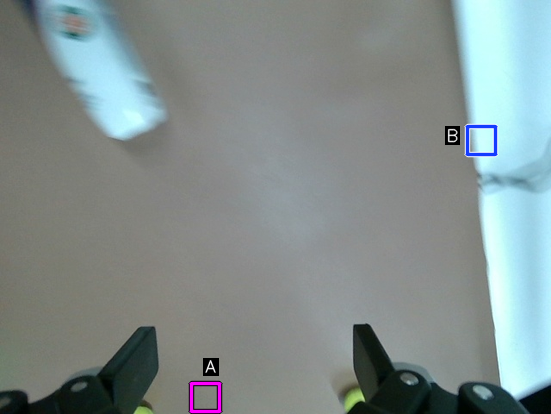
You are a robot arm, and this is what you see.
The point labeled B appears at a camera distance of 55.8 cm.
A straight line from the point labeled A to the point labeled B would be 68.9 cm long.
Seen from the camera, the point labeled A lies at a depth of 64.3 cm.
